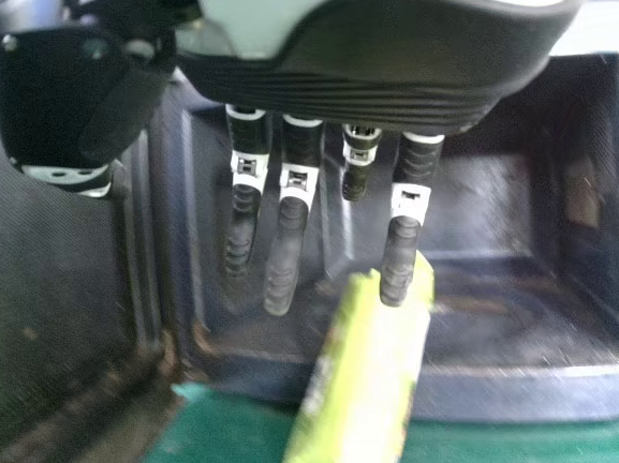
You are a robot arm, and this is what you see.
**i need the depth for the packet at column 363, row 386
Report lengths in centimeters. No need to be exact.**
The distance between the lens and the packet at column 363, row 386 is 20 centimeters.

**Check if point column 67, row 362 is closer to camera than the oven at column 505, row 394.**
yes

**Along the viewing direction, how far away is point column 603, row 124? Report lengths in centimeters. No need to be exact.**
Point column 603, row 124 sits 23 centimeters from the camera.

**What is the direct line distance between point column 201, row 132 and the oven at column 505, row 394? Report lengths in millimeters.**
Measured point to point, point column 201, row 132 and the oven at column 505, row 394 are 292 millimeters apart.

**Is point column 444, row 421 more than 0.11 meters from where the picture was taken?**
yes

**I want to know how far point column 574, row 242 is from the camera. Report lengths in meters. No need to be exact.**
The camera is separated from point column 574, row 242 by 0.35 meters.

